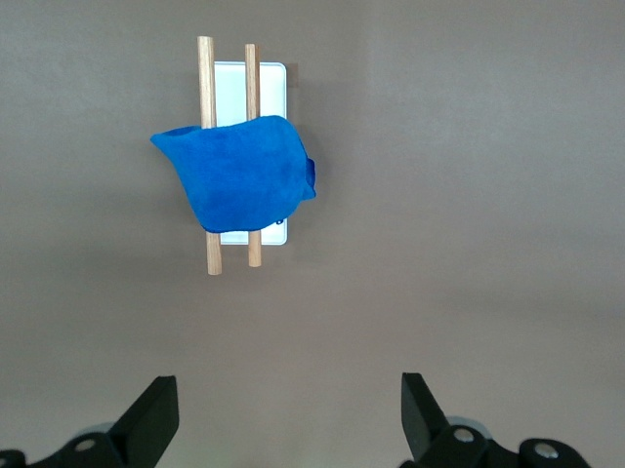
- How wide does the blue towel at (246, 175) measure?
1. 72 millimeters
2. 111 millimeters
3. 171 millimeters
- 2
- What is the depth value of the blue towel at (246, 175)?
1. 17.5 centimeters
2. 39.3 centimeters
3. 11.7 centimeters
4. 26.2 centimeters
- 2
